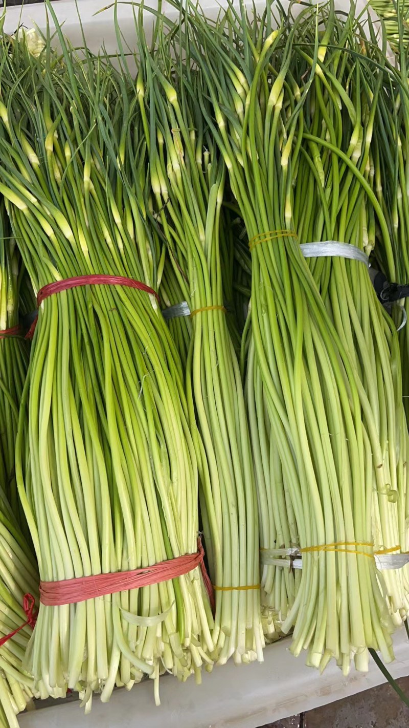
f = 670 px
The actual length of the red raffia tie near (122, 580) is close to 11.9 cm.
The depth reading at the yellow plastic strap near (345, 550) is 47.6 cm.
